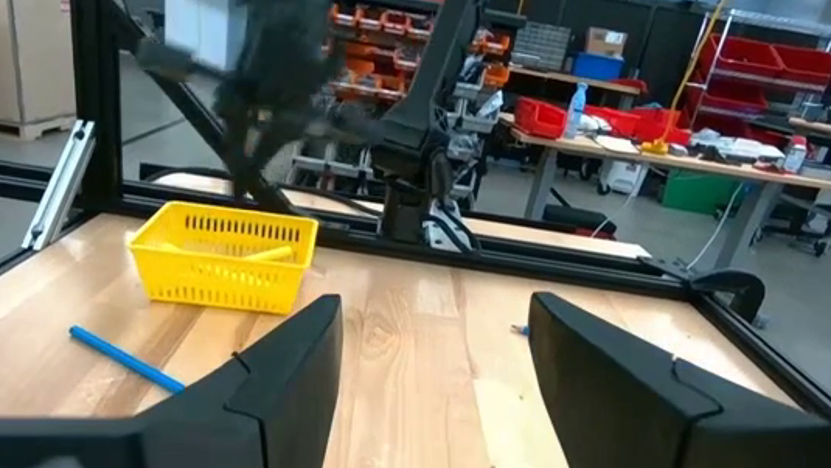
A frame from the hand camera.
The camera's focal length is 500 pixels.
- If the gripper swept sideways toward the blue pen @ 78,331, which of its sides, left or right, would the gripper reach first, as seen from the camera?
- right
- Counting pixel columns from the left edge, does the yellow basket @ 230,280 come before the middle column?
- yes
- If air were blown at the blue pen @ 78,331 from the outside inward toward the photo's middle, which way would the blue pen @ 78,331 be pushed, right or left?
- right
